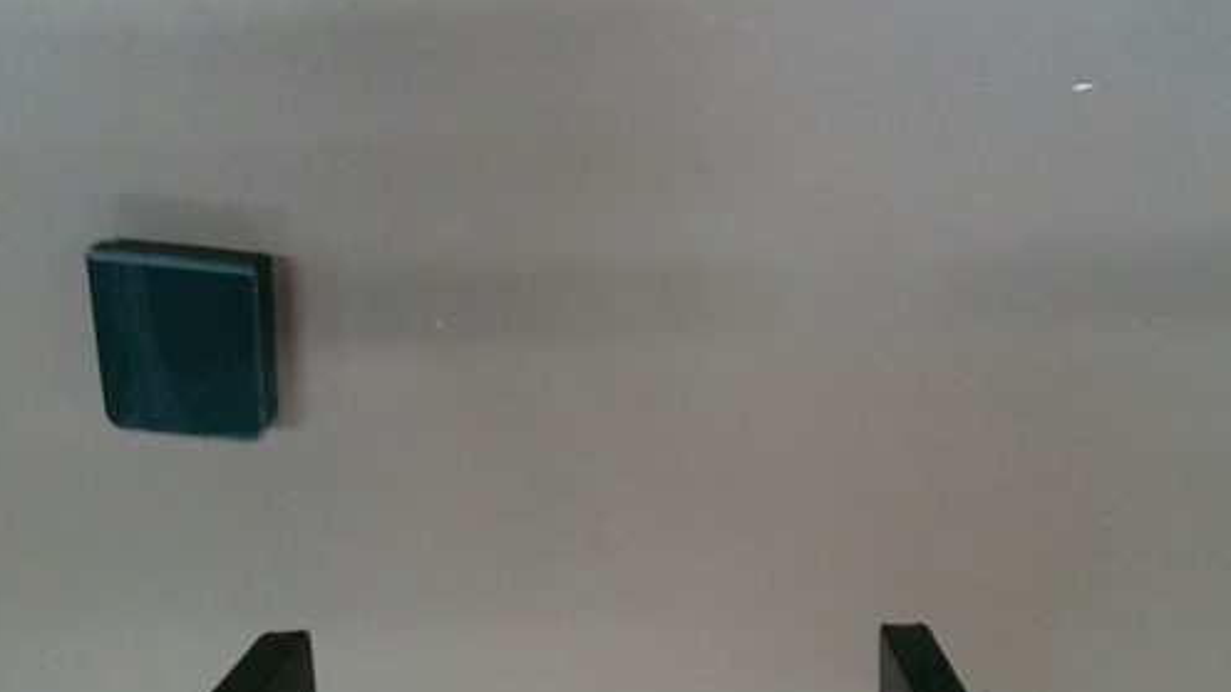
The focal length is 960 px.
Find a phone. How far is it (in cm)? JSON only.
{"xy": [184, 338], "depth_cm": 40.1}
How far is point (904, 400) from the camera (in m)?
0.417
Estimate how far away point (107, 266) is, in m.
0.390
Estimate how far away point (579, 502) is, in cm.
44.1
